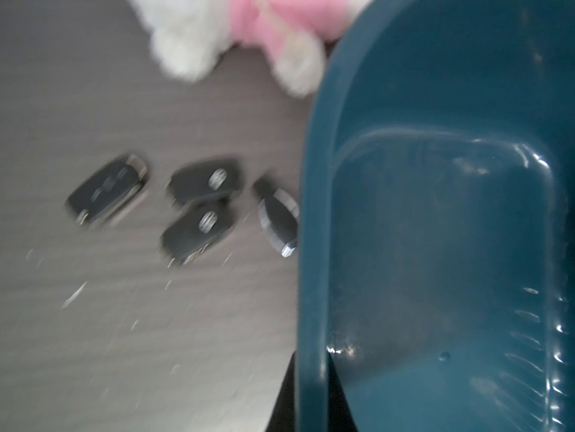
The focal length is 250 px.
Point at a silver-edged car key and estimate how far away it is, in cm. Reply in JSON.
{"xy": [278, 217], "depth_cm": 24.4}
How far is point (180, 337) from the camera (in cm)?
22.9
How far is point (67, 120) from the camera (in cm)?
25.2
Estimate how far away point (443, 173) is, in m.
0.115
